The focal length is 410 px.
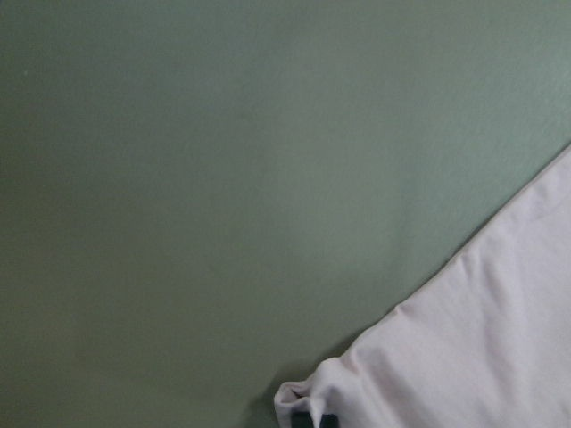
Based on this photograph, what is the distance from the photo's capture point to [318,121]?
0.181 m

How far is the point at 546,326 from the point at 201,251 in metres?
0.144

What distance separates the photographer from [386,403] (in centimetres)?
16.3

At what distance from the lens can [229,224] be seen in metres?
0.174

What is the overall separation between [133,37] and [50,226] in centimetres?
9.0

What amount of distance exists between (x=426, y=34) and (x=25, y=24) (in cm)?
18.0

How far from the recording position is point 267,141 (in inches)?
7.06

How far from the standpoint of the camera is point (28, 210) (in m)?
0.173

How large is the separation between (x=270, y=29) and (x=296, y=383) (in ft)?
0.498

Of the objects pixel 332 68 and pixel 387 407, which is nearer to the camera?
pixel 387 407

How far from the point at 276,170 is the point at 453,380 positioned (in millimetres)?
111

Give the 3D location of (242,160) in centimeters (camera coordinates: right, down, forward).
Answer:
(-1.9, -2.4, 17.8)

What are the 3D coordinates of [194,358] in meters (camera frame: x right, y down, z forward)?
(-0.037, 0.057, 0.166)

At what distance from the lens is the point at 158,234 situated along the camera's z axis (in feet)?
0.567

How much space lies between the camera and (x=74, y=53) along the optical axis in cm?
18.4

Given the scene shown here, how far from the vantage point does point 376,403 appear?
0.162 meters

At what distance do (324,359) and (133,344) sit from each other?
77 mm

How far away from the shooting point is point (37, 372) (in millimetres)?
164

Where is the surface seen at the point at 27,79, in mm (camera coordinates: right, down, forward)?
(-114, -60, 182)
